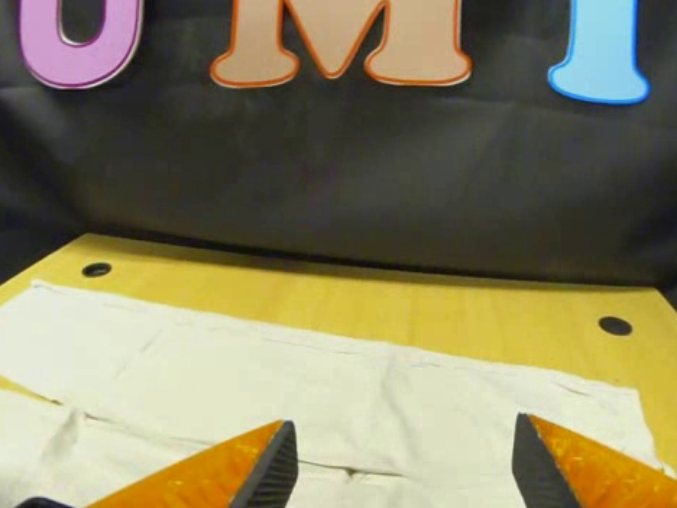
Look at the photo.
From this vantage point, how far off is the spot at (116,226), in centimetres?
About 78.6 cm.
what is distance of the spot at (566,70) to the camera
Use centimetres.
About 57.0 cm.
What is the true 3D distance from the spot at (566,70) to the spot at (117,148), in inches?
About 27.8 in.
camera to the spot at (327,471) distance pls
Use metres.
About 0.348 m.
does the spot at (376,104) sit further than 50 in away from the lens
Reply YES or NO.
NO.
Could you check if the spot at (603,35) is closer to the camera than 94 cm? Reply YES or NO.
YES.
